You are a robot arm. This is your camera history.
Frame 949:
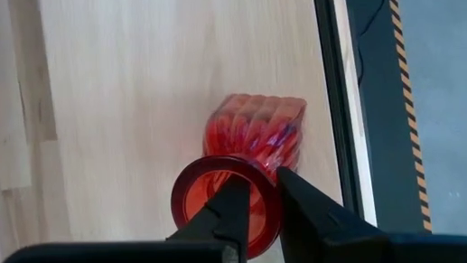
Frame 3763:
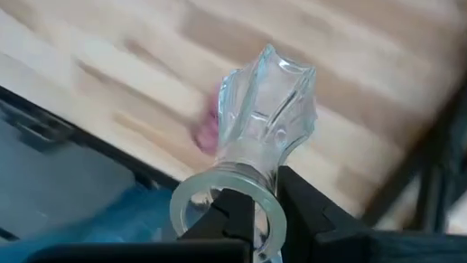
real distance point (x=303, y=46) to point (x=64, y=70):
32.0 centimetres
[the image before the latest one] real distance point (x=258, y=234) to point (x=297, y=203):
2.3 centimetres
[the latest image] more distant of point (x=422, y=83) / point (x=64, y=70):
point (x=64, y=70)
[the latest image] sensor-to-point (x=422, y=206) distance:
27.7 centimetres
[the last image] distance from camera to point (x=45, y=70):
41.0 centimetres
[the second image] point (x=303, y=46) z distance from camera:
32.9 centimetres
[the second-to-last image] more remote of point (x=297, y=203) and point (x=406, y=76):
point (x=406, y=76)
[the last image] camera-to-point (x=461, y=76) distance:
30.5 centimetres
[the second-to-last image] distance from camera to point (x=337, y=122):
35.1 centimetres
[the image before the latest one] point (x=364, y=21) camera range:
121.2 centimetres
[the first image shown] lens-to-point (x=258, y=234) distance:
9.3 centimetres
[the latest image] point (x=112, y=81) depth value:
39.4 centimetres
